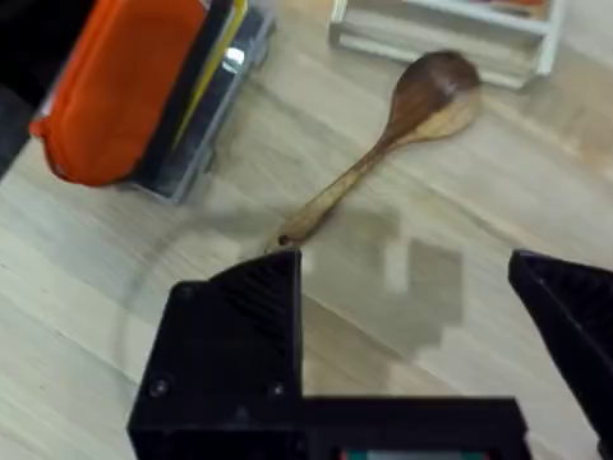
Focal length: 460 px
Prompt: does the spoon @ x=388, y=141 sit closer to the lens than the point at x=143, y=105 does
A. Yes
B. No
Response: B

